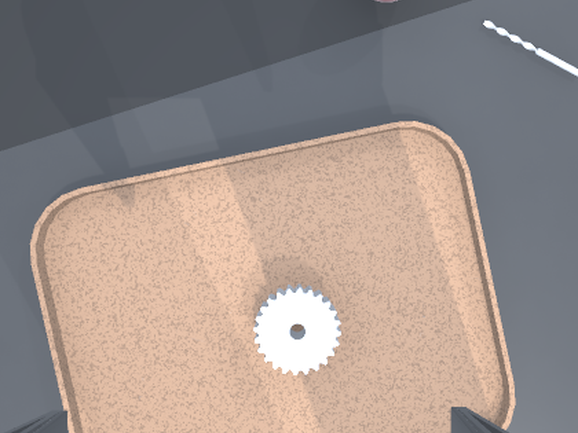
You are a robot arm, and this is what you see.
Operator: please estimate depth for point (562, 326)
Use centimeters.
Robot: 27.3 centimeters
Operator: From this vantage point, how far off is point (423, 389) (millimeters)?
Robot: 270 millimeters
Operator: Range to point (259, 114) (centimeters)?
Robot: 27.5 centimeters
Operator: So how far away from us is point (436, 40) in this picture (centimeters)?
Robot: 27.5 centimeters
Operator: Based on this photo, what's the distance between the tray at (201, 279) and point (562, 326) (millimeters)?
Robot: 202 millimeters
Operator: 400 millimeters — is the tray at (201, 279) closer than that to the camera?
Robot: yes
